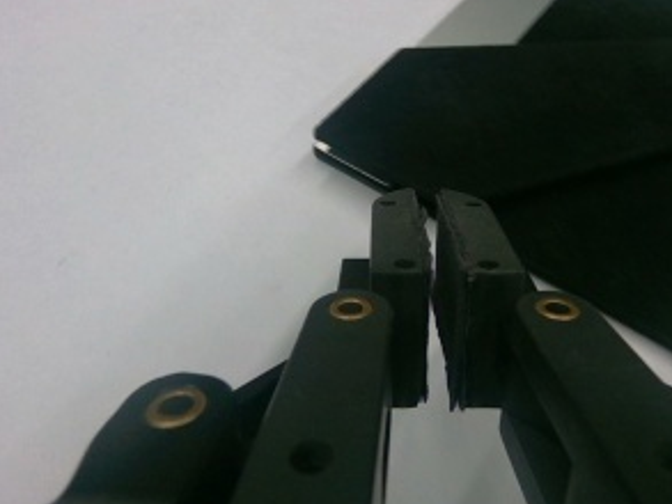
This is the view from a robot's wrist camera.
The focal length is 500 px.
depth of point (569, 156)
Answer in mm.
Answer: Somewhere near 140 mm.
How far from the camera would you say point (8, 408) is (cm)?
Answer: 13 cm or so.
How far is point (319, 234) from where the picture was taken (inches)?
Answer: Roughly 6 in.
